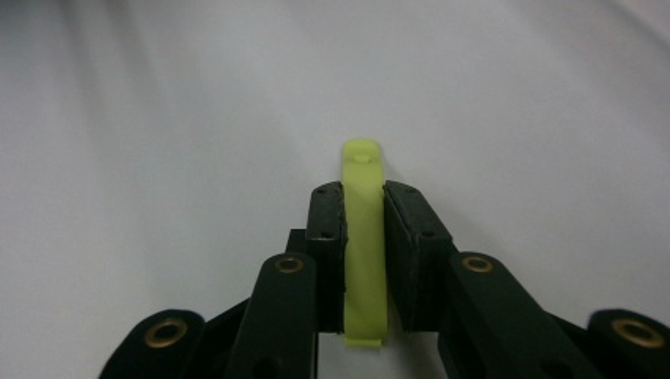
Report the point-to-point distance between the small lime-green plastic clip at x=365, y=237 and the spot at x=247, y=275. [cm] Roughly is fine.
5 cm

Is the spot at x=46, y=215 farther from the camera than the small lime-green plastic clip at x=365, y=237?
Yes

What depth would a depth sensor at the camera report for the spot at x=247, y=275, in cm? Roughly is fine.
11 cm

Not the pixel distance, the real one: how far is the spot at x=539, y=106 from the spot at x=184, y=165, in cm? Roughly is fine.
13 cm

how far is it the spot at x=149, y=337 to the spot at x=46, y=215
[cm] Roughly is fine.
11 cm

